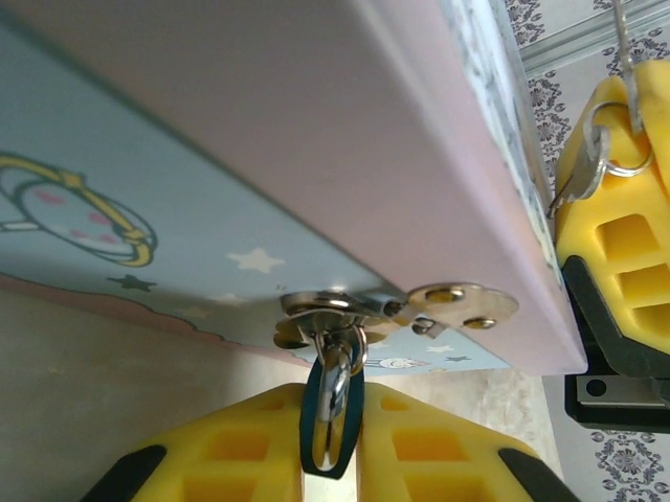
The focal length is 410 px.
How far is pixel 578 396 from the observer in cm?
13.6

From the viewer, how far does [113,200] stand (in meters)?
0.05

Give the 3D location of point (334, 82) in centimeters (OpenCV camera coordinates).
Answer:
(0.1, -1.5, 3.5)

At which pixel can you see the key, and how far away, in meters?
(578, 178), 0.088 meters

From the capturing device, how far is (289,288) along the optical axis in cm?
7.2

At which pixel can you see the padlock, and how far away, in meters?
[333, 424], 0.072 meters

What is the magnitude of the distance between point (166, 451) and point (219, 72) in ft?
0.18

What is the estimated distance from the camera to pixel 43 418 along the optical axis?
0.219 feet

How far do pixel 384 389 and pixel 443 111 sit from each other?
6.3cm

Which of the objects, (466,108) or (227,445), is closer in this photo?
(466,108)

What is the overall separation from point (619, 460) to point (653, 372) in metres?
0.58

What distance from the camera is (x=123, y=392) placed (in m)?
0.08

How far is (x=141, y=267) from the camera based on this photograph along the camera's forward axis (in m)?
0.07

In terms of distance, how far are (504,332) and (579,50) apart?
706mm

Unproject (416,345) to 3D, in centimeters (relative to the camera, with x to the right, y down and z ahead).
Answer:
(2.2, 2.3, 10.4)

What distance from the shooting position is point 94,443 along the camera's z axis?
7.2 centimetres

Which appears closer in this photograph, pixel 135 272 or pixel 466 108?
pixel 466 108

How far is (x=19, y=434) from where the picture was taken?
64 mm

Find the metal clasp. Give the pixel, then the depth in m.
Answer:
[419, 305], 0.075 m

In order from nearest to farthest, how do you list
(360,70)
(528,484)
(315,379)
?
1. (360,70)
2. (528,484)
3. (315,379)
